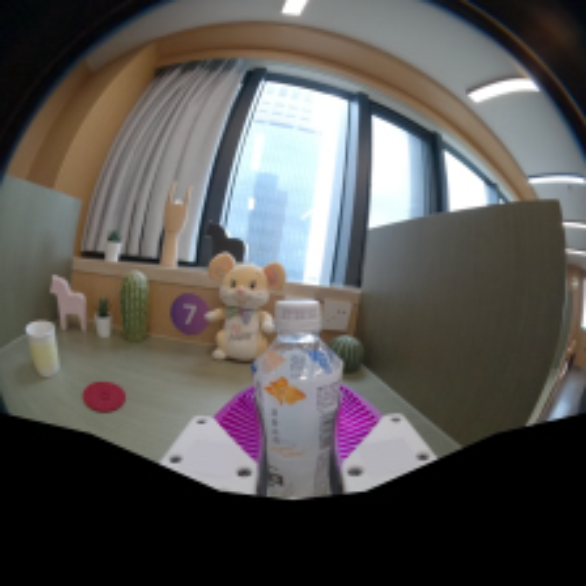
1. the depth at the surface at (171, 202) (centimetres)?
It's 63.1 centimetres away.
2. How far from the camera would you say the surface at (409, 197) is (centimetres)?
Somewhere near 140.3 centimetres.
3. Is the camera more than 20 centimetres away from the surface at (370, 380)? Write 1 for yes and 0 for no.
1
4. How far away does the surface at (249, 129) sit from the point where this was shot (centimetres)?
About 110.8 centimetres.
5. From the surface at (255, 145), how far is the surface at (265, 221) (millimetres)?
Just about 487 millimetres.
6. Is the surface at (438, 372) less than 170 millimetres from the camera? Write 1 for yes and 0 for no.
0
